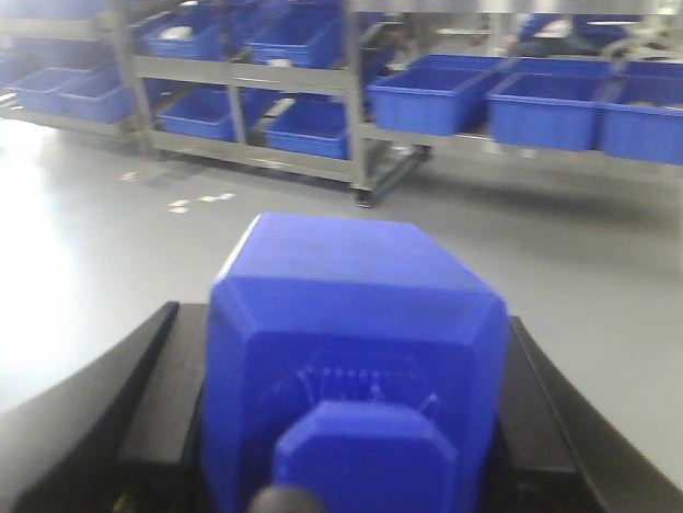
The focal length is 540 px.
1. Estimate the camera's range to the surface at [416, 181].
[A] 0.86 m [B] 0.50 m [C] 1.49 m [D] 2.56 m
[D] 2.56 m
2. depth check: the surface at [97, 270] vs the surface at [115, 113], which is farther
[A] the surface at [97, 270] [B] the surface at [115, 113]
[B] the surface at [115, 113]
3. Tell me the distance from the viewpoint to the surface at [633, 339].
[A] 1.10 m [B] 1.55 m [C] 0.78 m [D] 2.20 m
[B] 1.55 m
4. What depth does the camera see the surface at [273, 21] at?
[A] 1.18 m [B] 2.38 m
[B] 2.38 m
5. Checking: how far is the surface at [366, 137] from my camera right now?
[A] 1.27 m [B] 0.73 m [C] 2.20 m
[C] 2.20 m
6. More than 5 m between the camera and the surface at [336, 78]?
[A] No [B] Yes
[A] No
